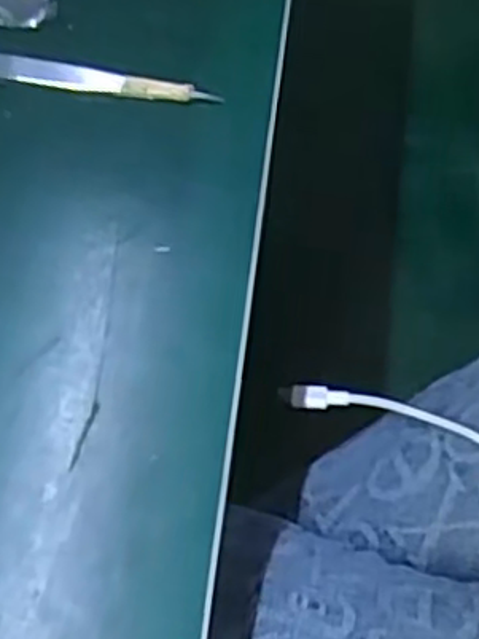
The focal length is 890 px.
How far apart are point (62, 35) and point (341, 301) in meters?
0.968

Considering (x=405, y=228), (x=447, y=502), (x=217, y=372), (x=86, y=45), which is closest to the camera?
(x=217, y=372)

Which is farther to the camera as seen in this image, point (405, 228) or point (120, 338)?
point (405, 228)

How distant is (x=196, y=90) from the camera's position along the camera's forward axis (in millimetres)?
309

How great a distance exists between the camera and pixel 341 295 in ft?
4.121

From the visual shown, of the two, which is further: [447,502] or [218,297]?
[447,502]

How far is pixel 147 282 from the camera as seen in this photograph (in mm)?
293

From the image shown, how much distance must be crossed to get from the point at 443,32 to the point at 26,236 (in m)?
1.013

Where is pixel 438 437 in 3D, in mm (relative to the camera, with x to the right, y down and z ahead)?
(90, 52, 409)

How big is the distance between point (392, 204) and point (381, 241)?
0.056 m

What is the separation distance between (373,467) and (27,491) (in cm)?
19.2

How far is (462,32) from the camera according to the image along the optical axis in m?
1.179

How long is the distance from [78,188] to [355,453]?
0.204 m

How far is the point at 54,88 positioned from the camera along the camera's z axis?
12.20 inches

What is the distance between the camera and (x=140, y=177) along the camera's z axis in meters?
0.303

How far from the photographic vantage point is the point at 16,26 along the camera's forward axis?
319 millimetres

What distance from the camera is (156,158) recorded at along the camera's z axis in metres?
0.304

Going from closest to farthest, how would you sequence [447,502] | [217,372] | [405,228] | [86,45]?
1. [217,372]
2. [86,45]
3. [447,502]
4. [405,228]

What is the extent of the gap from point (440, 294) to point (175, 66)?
972mm

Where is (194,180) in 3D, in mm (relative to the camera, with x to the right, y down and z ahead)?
(-15, -48, 302)

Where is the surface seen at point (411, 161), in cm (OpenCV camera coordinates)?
(22.5, -20.7, 115.0)

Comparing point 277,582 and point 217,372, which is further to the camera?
point 277,582

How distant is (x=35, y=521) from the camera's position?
268 mm
